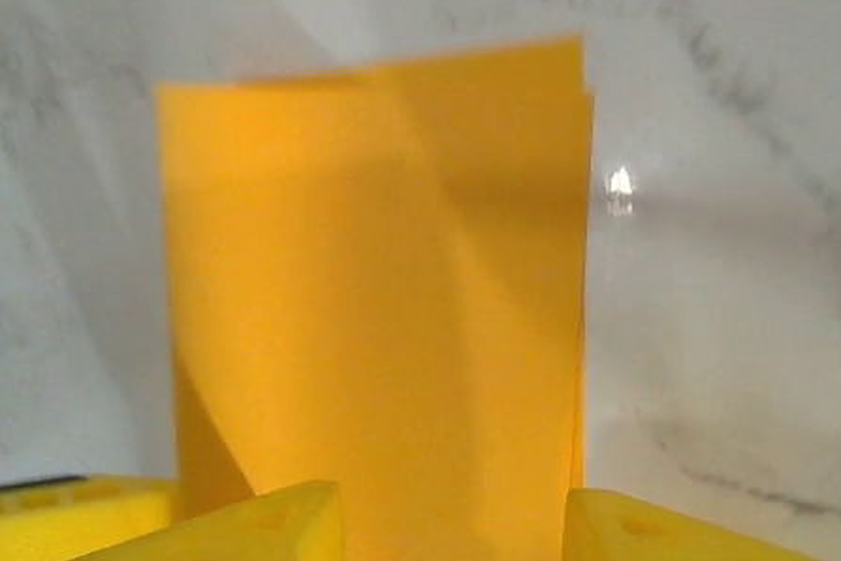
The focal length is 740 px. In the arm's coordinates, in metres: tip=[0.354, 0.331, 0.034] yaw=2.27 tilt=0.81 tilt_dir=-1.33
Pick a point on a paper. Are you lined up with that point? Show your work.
Paper: at (379, 223)
Going straight down, the gripper lands at: (551, 475)
Gap right in the image: about -0.035 m
Gap up in the image: about 0.035 m
Image right, in the arm's axes = (cos(yaw), sin(yaw)) = (cos(2.27), sin(2.27)) = (-0.644, 0.765)
Image up, in the arm's axes = (-sin(yaw), cos(yaw)) = (-0.765, -0.644)
Move = gap right * image right + gap up * image up = -0.035 * (-0.644, 0.765) + 0.035 * (-0.765, -0.644) = (-0.004, -0.049) m
Goal = tip + move = (0.354, 0.331) + (-0.004, -0.049) = (0.350, 0.282) m
Distance to move = sqrt((-0.004)^2 + (-0.049)^2) = 0.049 m
Lined up (within 0.02 m)? 0.049 >= 0.02, so no
